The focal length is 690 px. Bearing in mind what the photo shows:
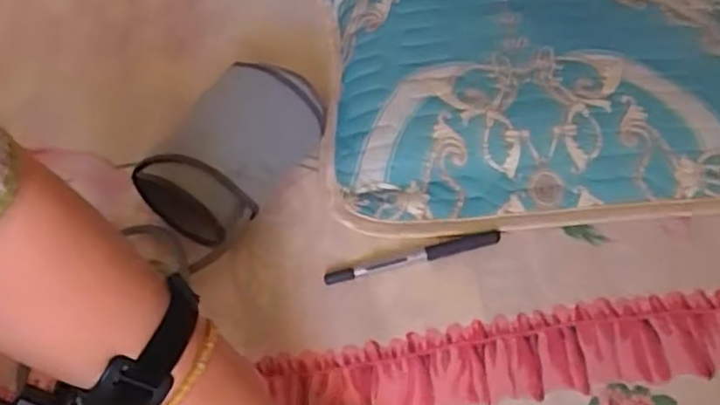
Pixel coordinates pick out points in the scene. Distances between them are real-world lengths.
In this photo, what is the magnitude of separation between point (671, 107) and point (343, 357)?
32.7cm

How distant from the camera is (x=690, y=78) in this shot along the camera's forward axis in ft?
1.883

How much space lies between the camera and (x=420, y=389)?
475 mm

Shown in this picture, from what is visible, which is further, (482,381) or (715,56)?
(715,56)

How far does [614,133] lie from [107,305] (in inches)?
15.79

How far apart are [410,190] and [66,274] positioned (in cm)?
29.3

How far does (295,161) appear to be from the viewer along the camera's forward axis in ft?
1.899

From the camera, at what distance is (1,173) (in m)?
0.293

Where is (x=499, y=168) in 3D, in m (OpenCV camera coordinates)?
(0.110, -0.027, 0.546)

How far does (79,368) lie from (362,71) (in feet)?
1.178

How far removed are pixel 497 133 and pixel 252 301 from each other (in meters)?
0.230

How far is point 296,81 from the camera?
551 mm

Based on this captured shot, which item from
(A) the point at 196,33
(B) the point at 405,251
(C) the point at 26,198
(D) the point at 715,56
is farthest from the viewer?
(A) the point at 196,33

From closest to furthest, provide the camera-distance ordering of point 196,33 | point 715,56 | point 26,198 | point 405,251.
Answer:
1. point 26,198
2. point 405,251
3. point 715,56
4. point 196,33

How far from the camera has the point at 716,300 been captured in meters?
0.491

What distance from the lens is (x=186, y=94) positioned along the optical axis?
61.2cm

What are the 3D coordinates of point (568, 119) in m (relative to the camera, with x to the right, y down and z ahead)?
(0.165, -0.066, 0.550)

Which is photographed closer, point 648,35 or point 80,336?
point 80,336

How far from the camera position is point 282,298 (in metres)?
0.509

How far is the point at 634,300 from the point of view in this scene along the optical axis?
0.491 m

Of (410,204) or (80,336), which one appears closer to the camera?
(80,336)

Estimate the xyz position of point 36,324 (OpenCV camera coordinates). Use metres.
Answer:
(-0.150, 0.056, 0.321)

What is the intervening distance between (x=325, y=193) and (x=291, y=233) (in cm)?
4.3
